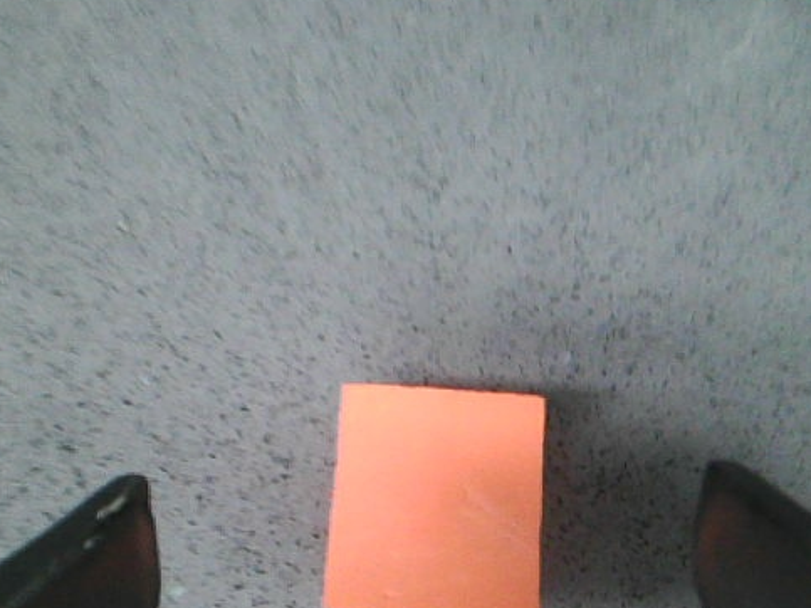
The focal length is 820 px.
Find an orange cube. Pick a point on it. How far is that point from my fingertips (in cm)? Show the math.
Where the fingertips would meet: at (445, 531), depth ~ 11.7 cm
Orange cube: at (435, 524), depth ~ 22.9 cm
Ahead = object depth - fingertip depth = 22.9 - 11.7 = 11.2 cm
Right of the fingertips ~ 0.0 cm
Down from the fingertips ~ 2.9 cm
Distance = sqrt(ahead**2 + right**2 + down**2) = sqrt(11.2**2 + 0.0**2 + 2.9**2) = 11.6 cm
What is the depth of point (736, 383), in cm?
31.1
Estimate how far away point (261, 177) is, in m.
0.333
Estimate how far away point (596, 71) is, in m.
0.358
